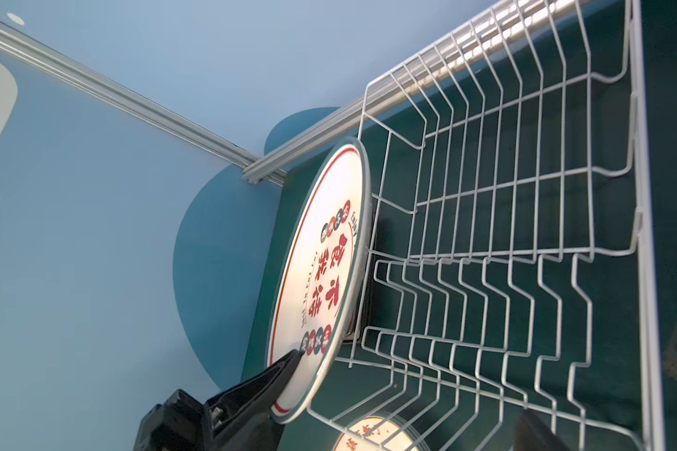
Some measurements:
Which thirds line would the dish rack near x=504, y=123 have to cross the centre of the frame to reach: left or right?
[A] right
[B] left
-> B
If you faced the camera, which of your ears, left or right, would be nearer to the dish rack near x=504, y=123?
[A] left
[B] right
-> A
